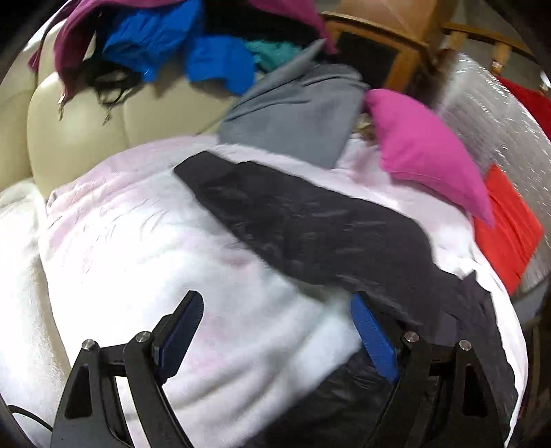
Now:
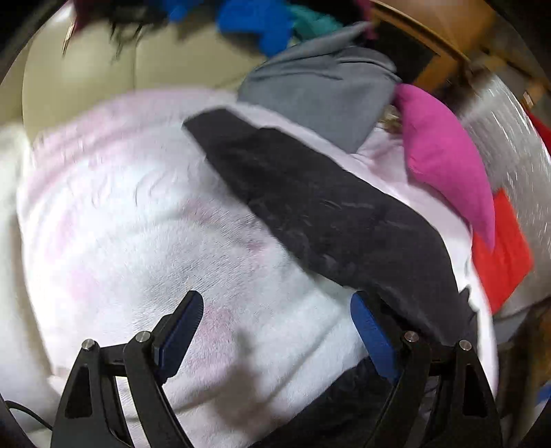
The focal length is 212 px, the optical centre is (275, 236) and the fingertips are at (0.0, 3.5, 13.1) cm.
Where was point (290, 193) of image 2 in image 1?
[266, 215]
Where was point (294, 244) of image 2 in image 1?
[272, 257]
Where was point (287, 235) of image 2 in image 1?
[265, 250]
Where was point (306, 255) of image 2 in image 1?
[282, 264]
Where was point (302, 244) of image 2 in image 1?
[278, 256]
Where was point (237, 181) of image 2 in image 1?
[221, 212]
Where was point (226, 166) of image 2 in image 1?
[211, 201]
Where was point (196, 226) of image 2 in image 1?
[189, 254]
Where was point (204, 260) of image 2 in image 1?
[198, 279]
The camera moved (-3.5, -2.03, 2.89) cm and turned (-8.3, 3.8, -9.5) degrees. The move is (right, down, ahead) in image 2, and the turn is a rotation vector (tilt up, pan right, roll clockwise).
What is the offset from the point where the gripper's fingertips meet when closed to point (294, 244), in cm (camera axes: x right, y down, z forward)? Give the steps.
In image 1: (272, 257)
Lens distortion: small
Without the rotation = (272, 257) rotated by (8.3, -3.8, 9.5) degrees = (257, 224)
Disparity in x = 257 - 294 = -37 px
Pixels from centre = 257 - 275 = -18 px
Depth = (focal length × move right - pixels from centre × move ahead) / disparity = (212 × (-3.5) - (-18) × 2.89) / (-37) = (-742 - (-52.02)) / (-37) = -689.98 / (-37) = 18.6 cm
Right of the camera = (x - centre x) × depth / focal length = (294 - 275) × 18.6 / 212 = 1.7 cm
Down from the camera = (y - centre y) × depth / focal length = (244 - 236) × 18.6 / 212 = 0.7 cm
From the fingertips = (right, down, depth) - fingertips = (1.7, 0.7, 18.6) - (0.0, 3.5, 13.1) = (1.7, -2.8, 5.5) cm
Would closing now pinch that exact spot? no
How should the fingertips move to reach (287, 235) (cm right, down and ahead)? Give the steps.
In image 1: (265, 250)
Lens distortion: small
Without the rotation = (265, 250) rotated by (8.3, -3.8, 9.5) degrees = (251, 216)
Disparity in x = 251 - 287 = -36 px
Pixels from centre = 251 - 275 = -24 px
Depth = (focal length × move right - pixels from centre × move ahead) / disparity = (212 × (-3.5) - (-24) × 2.89) / (-36) = (-742 - (-69.36)) / (-36) = -672.64 / (-36) = 18.7 cm
Right of the camera = (x - centre x) × depth / focal length = (287 - 275) × 18.7 / 212 = 1.1 cm
Down from the camera = (y - centre y) × depth / focal length = (235 - 236) × 18.7 / 212 = -0.1 cm
From the fingertips = (right, down, depth) - fingertips = (1.1, -0.1, 18.7) - (0.0, 3.5, 13.1) = (1.1, -3.6, 5.6) cm
Would closing now pinch that exact spot? no
